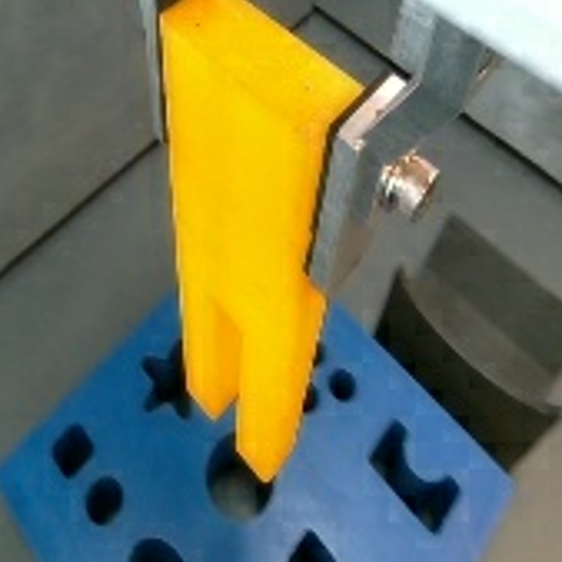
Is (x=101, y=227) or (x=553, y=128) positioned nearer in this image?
(x=101, y=227)

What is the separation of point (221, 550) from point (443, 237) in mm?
272

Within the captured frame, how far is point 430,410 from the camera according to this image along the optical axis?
350 mm

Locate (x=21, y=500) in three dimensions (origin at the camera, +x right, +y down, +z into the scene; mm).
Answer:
(-154, 98, 292)

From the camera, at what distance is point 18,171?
41.8 centimetres

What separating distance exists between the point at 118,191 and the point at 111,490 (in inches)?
8.97

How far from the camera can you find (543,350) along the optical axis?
426 mm

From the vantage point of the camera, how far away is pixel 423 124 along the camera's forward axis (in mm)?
109

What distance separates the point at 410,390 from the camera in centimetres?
35.5

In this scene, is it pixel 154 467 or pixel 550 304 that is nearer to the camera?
pixel 154 467

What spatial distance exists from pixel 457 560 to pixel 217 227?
23.3 centimetres

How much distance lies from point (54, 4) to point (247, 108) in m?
0.387

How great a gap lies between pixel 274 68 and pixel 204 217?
4.8cm

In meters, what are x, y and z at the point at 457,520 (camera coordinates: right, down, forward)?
(0.103, 0.106, 0.319)

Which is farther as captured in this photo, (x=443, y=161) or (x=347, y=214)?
(x=443, y=161)

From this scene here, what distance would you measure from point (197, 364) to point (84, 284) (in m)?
0.240

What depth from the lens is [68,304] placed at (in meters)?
0.412

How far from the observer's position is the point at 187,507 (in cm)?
30.3

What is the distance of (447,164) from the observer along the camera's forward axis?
20.76 inches

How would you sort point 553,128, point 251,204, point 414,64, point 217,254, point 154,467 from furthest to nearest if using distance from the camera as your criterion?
point 553,128 → point 154,467 → point 217,254 → point 251,204 → point 414,64

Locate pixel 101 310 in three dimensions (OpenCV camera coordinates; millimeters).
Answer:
(-147, 18, 412)

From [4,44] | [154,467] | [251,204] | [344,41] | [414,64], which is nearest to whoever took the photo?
[414,64]

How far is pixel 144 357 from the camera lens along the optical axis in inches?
13.57
